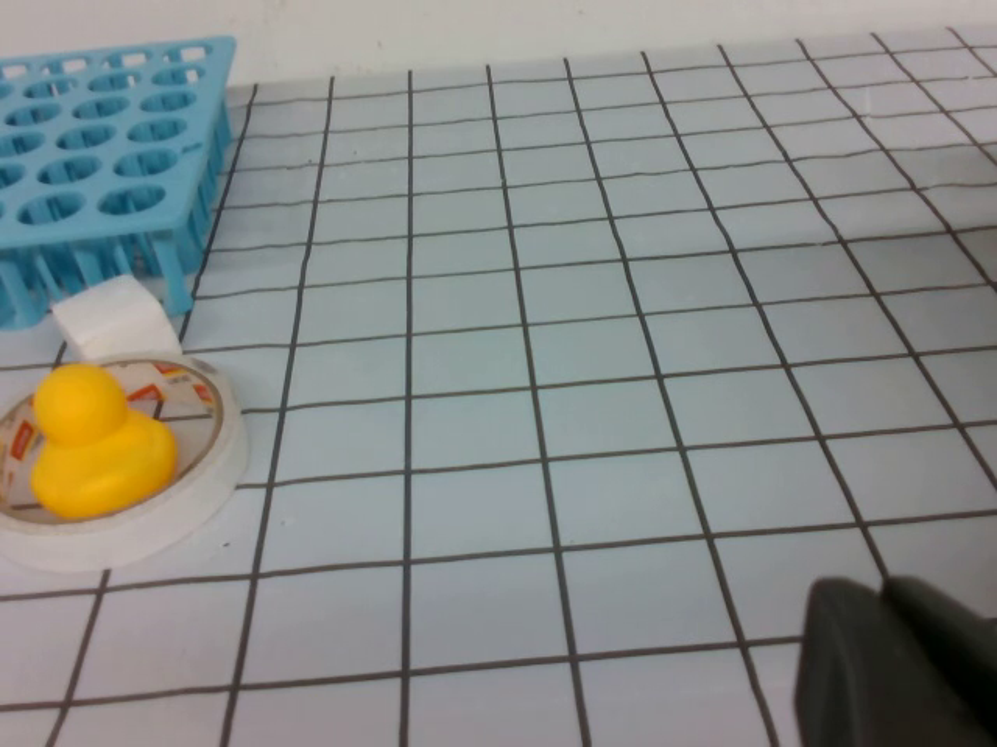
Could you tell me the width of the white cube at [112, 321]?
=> 3.6 centimetres.
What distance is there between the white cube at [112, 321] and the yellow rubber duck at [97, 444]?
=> 6.9 centimetres.
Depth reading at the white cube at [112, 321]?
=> 35.4 centimetres.
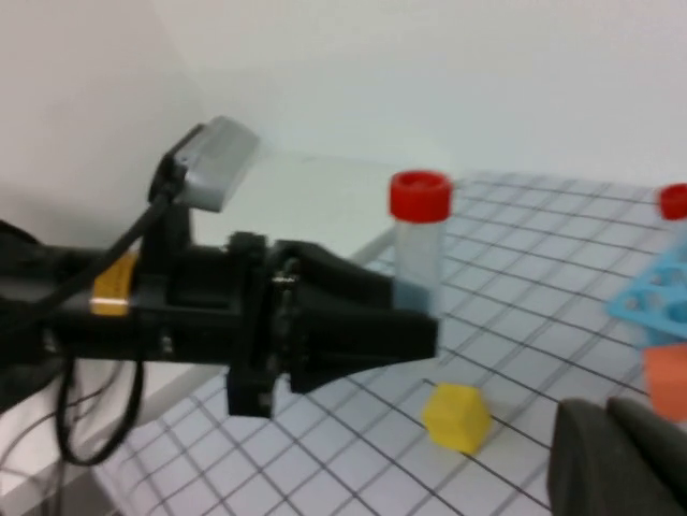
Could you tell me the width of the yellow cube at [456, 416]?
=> 5.1 centimetres.
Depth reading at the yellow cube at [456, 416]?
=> 45.7 centimetres.
